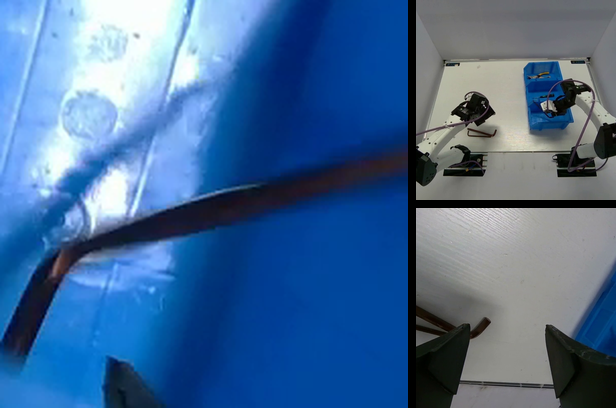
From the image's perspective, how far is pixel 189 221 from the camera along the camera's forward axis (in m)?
0.255

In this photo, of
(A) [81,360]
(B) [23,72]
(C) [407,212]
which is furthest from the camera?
(A) [81,360]

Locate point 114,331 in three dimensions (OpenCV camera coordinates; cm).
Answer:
(-2.9, 4.1, 25.5)

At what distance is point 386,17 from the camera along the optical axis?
8.90 inches

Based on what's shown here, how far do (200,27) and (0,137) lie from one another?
0.220 ft

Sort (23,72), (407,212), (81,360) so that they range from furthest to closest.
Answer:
(81,360) > (23,72) > (407,212)

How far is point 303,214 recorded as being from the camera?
23.8cm

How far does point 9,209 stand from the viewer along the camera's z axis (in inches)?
9.27

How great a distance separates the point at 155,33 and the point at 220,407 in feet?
0.384

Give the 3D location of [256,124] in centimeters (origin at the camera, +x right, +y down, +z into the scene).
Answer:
(1.5, -2.4, 25.6)

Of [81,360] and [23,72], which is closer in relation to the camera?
[23,72]

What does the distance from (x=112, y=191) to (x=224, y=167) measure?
36mm

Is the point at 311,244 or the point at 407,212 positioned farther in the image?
the point at 311,244

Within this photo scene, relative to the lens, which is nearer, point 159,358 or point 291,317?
point 291,317

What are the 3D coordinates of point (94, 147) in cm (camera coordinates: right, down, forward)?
(-3.3, -1.7, 24.0)

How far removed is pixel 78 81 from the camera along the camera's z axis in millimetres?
235

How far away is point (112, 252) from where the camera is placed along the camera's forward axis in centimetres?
24.9

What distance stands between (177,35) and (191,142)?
0.032m

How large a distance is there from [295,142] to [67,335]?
9.2cm

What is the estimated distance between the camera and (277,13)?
25.1 cm

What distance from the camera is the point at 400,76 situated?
0.214 metres

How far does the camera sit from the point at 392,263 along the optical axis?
0.196m
